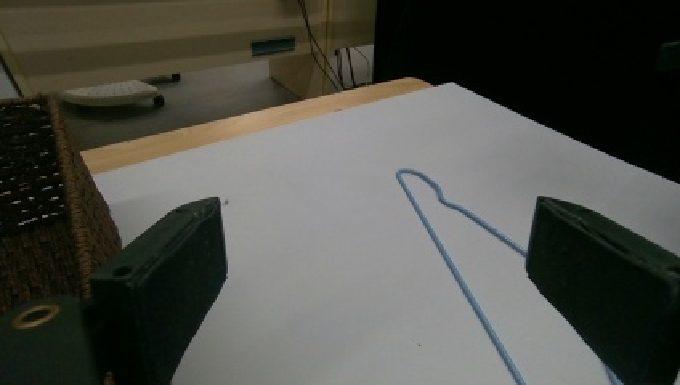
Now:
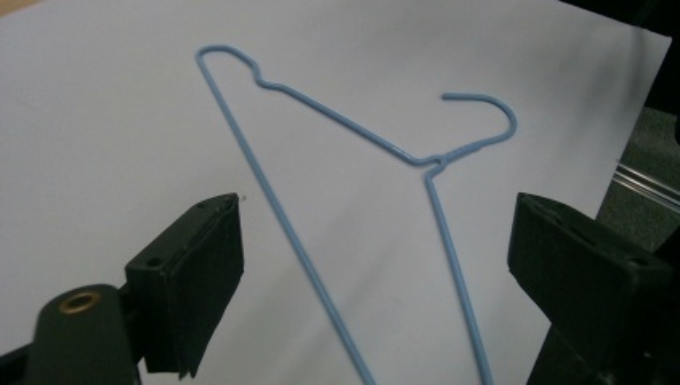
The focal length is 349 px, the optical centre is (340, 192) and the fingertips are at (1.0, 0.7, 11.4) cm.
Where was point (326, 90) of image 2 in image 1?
[491, 215]
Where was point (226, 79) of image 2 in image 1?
[419, 194]
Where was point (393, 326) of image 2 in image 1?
out of view
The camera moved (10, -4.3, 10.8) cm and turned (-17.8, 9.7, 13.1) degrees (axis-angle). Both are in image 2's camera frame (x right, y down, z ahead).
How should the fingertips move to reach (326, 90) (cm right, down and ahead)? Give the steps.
Same point in image 1: (491, 215)
Lens distortion: small
With the camera's turn undone = (491, 215) rotated by (17.8, -9.7, -13.1) degrees = (419, 79)
Shift in x = 419 - 326 = 93 px
Pixels from centre = 419 - 340 = 79 px
Depth = (focal length * move right - pixels from centre * move ahead) / shift = (349 * 10 - 79 * 10.8) / 93 = (3490 - 853.2) / 93 = 2636.8 / 93 = 28.4 cm
Right of the camera = (x - centre x) * depth / focal length = (326 - 340) * 28.4 / 349 = -1.1 cm
Down from the camera = (y - centre y) * depth / focal length = (90 - 192) * 28.4 / 349 = -8.3 cm
Offset = (right, down, depth) - fingertips = (-1.1, -8.3, 28.4) - (1.0, 0.7, 11.4) = (-2.1, -9.0, 17.0) cm
Would closing now pinch that exact spot? no
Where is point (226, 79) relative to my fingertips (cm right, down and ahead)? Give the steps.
Same point in image 1: (419, 194)
Lens distortion: small
With the camera's turn undone = (419, 194) rotated by (17.8, -9.7, -13.1) degrees = (347, 72)
Shift in x = 347 - 226 = 121 px
Pixels from centre = 347 - 340 = 7 px
Depth = (focal length * move right - pixels from centre * move ahead) / shift = (349 * 10 - 7 * 10.8) / 121 = (3490 - 75.6) / 121 = 3414.4 / 121 = 28.2 cm
Right of the camera = (x - centre x) * depth / focal length = (226 - 340) * 28.2 / 349 = -9.2 cm
Down from the camera = (y - centre y) * depth / focal length = (79 - 192) * 28.2 / 349 = -9.1 cm
Offset = (right, down, depth) - fingertips = (-9.2, -9.1, 28.2) - (1.0, 0.7, 11.4) = (-10.2, -9.8, 16.8) cm
Would closing now pinch that exact spot? no
